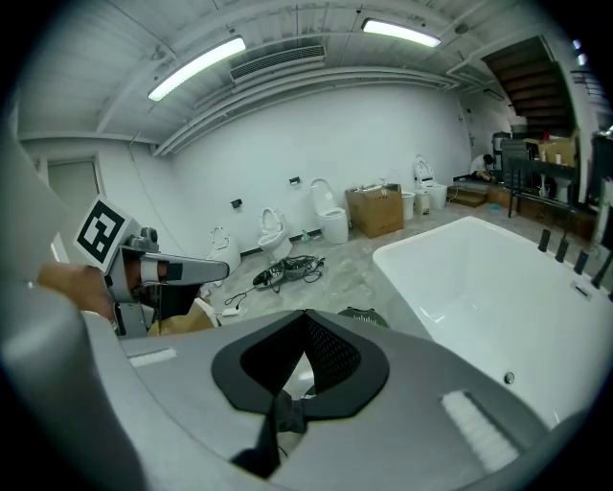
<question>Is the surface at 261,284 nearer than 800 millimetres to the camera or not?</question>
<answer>no</answer>
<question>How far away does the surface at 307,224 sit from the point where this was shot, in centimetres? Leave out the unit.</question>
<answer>258.2</answer>
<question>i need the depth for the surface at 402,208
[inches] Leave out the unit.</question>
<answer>68.8</answer>
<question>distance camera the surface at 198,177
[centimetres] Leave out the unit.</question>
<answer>218.5</answer>
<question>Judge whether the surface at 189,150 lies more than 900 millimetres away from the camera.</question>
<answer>yes</answer>
